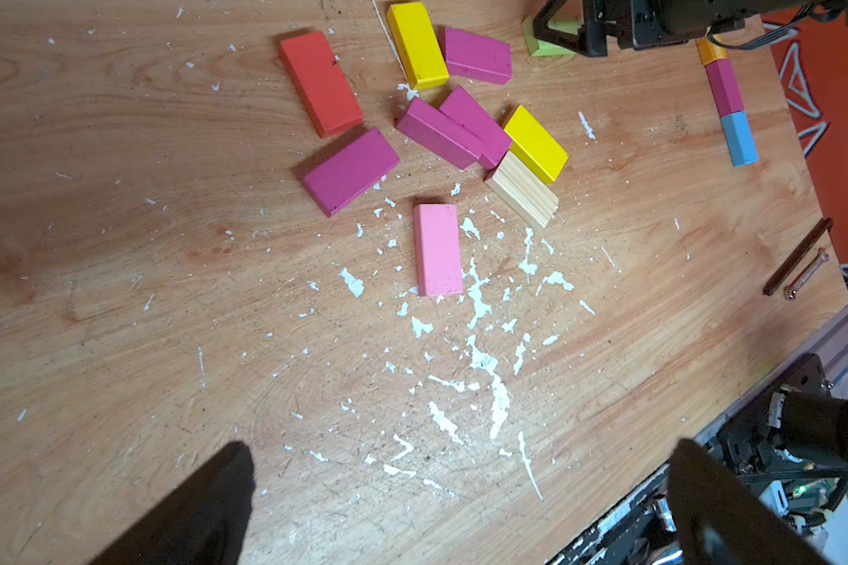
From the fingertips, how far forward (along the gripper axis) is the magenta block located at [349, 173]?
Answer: 19.2 cm.
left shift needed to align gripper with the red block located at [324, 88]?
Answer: Yes.
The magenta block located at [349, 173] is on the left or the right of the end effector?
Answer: Left.
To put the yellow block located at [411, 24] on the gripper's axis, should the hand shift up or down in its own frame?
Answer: Up.
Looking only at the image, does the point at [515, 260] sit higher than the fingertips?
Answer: Yes.
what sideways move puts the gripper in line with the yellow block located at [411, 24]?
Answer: Left 3.6 cm.
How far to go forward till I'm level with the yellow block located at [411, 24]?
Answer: 27.3 cm.
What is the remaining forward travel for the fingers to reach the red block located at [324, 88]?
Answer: 21.7 cm.
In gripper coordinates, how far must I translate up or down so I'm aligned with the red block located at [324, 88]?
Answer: Up 4.2 cm.
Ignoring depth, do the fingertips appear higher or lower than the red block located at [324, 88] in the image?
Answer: Lower.
